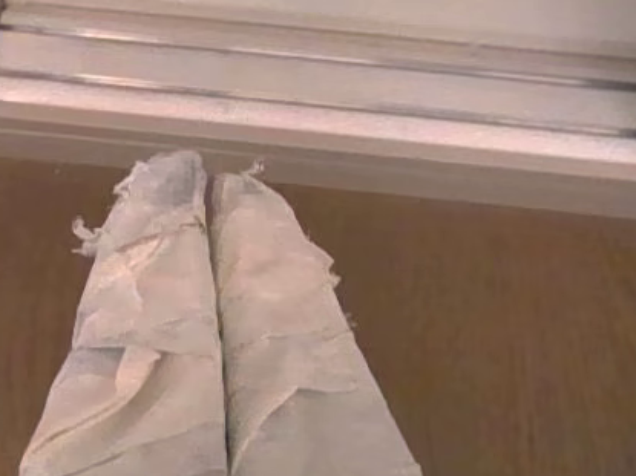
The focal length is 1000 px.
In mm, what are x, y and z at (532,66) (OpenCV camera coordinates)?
(152, -127, 783)

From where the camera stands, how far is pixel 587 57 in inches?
31.40

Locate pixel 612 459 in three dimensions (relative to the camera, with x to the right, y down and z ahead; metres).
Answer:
(0.193, 0.150, 0.731)

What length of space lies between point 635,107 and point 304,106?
23.7 centimetres

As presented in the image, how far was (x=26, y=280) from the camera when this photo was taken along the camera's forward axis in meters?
0.752

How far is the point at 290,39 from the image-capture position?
77.7cm

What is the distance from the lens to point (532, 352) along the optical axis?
2.482ft

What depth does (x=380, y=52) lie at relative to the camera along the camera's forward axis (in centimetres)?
77.4

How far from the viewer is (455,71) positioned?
773mm

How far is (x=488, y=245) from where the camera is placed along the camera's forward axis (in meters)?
0.792

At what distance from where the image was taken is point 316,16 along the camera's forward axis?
0.785 metres

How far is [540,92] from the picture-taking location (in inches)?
30.71

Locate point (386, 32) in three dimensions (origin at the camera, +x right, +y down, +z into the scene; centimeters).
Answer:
(4.8, -15.5, 78.1)
